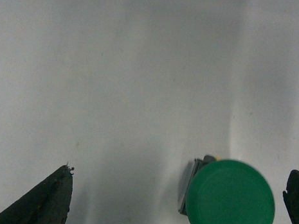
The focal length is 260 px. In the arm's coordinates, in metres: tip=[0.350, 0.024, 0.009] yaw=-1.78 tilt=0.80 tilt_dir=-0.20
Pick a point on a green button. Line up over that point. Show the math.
Green button: at (230, 205)
Spot straight below the gripper: (167, 181)
Error right in the image ≈ 0.023 m
Error up in the image ≈ -0.011 m
Image right, in the arm's axes = (cos(yaw), sin(yaw)) = (cos(-1.78), sin(-1.78)) = (-0.208, -0.978)
Image up, in the arm's axes = (-sin(yaw), cos(yaw)) = (0.978, -0.208)
Move = error right · image right + error up · image up = 0.023 · (-0.208, -0.978) + (-0.011) · (0.978, -0.208) = (-0.016, -0.020) m
Target = tip + move = (0.350, 0.024) + (-0.016, -0.020) = (0.334, 0.004) m
Distance to move = √((-0.016)² + (-0.020)²) = 0.026 m
Lined up before the move (within 0.02 m)? 0.026 ≥ 0.02, so no
